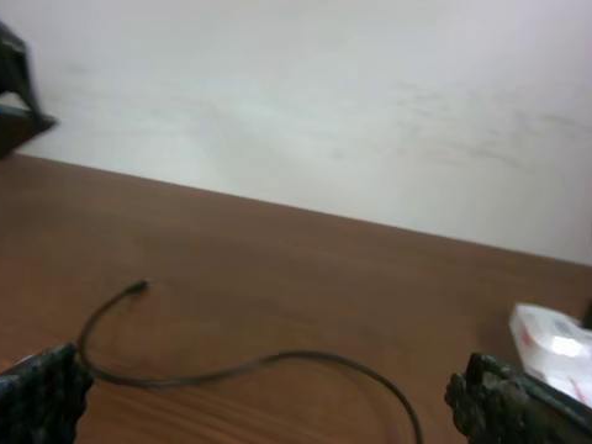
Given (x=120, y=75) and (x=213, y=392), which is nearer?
(x=213, y=392)

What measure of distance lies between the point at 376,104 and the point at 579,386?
394 millimetres

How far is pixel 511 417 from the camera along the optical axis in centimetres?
7.8

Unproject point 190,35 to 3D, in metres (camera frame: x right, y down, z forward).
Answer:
(-0.155, -0.275, 0.578)

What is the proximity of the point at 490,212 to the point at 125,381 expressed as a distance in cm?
52.0

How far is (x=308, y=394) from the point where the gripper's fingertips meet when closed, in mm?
250

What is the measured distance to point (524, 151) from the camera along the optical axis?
54.7 cm

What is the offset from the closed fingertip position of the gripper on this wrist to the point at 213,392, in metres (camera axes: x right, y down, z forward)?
(-0.059, 0.099, 0.216)

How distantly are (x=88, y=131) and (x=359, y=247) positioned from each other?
0.51 m

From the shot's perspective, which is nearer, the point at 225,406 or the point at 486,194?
the point at 225,406

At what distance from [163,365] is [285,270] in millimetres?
194

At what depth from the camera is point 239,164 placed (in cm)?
64.6

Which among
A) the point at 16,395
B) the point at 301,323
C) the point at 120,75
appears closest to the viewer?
the point at 16,395

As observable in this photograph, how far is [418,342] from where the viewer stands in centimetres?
39.5

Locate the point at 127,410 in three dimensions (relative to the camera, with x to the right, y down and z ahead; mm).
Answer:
(-123, 138, 286)

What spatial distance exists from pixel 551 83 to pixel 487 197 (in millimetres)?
162

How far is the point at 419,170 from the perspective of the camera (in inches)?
23.15

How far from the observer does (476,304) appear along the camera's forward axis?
0.47m

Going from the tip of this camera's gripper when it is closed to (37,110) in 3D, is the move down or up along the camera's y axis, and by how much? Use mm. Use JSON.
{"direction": "up", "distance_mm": 134}

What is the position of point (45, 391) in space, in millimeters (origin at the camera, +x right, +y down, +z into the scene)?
(-50, 34, 77)

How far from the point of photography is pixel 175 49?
0.59 metres

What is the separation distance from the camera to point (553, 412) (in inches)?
2.64

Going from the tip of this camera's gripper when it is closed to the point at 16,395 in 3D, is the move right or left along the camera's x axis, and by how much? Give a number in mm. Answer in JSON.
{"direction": "left", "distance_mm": 45}

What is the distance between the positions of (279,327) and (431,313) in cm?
16.9

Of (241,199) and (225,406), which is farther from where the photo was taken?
(241,199)

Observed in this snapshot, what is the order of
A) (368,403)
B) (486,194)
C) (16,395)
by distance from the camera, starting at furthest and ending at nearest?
(486,194) → (368,403) → (16,395)

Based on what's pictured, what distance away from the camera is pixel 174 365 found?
33.0 centimetres
